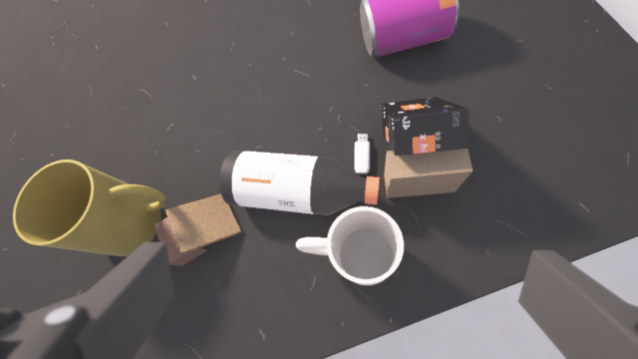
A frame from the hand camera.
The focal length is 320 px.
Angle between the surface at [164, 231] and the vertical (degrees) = 90
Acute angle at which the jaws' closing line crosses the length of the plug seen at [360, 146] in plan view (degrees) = 88
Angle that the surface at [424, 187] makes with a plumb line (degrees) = 0
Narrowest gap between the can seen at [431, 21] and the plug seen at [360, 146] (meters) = 0.108
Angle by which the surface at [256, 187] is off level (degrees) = 33
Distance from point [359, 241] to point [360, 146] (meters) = 0.119
